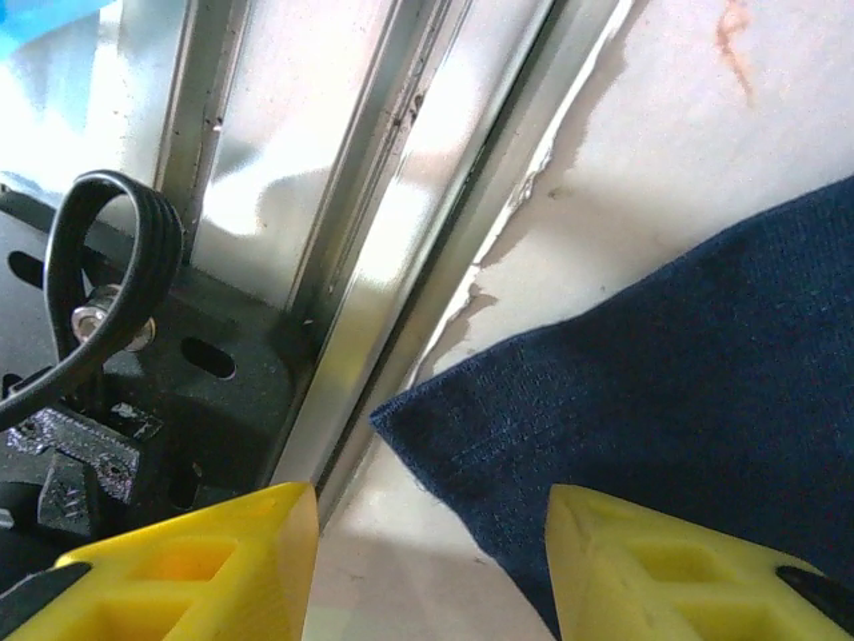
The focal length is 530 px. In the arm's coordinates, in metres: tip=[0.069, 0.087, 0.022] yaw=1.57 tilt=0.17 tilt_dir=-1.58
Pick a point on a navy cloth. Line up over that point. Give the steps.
Navy cloth: at (691, 399)
Where the gripper would land: (438, 478)
Error right in the picture ≈ 0.041 m
Error up in the picture ≈ 0.023 m
Picture right, in the arm's axes = (cos(yaw), sin(yaw)) = (cos(1.57), sin(1.57)) = (0.001, 1.000)
Picture up, in the arm's axes = (-sin(yaw), cos(yaw)) = (-1.000, 0.001)
Move = error right · picture right + error up · picture up = 0.041 · (0.001, 1.000) + 0.023 · (-1.000, 0.001) = (-0.023, 0.041) m
Target = tip + move = (0.069, 0.087) + (-0.023, 0.041) = (0.046, 0.128) m
Distance to move = √((-0.023)² + 0.041²) = 0.047 m
Lined up before moving (within 0.02 m)? 0.047 ≥ 0.02, so no
